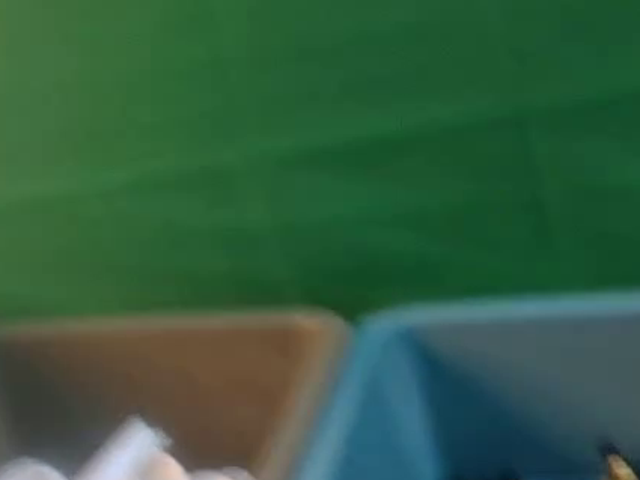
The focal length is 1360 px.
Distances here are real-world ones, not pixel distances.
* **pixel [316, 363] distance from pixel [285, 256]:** 93mm.
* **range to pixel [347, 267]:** 687mm.
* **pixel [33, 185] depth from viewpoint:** 702mm.
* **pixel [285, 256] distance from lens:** 691mm.
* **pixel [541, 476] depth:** 667mm.
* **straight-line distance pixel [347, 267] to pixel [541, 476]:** 142mm.
